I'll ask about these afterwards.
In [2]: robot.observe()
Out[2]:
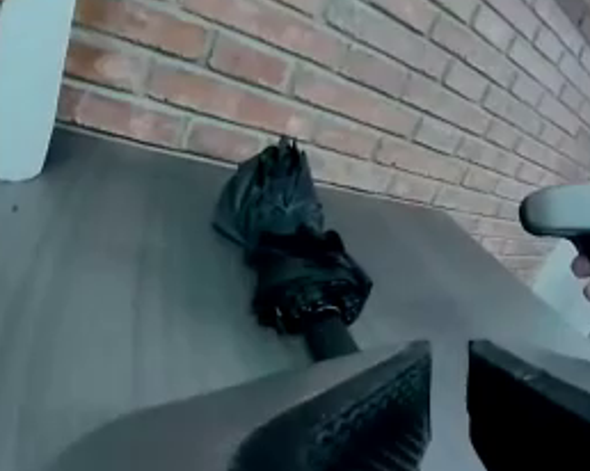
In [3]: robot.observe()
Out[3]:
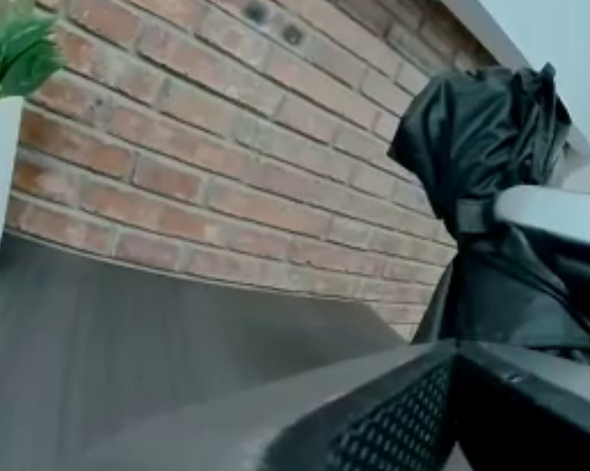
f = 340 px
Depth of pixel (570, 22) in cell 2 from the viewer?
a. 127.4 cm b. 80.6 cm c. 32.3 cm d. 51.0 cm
d
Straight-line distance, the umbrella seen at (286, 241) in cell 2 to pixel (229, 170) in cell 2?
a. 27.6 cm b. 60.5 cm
a
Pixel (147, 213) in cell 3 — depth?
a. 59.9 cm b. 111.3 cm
a
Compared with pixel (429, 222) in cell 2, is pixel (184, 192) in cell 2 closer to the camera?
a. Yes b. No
a
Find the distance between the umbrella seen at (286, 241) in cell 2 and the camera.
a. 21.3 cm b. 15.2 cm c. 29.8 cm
c
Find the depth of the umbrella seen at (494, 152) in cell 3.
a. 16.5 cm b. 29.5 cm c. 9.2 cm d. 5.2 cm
a
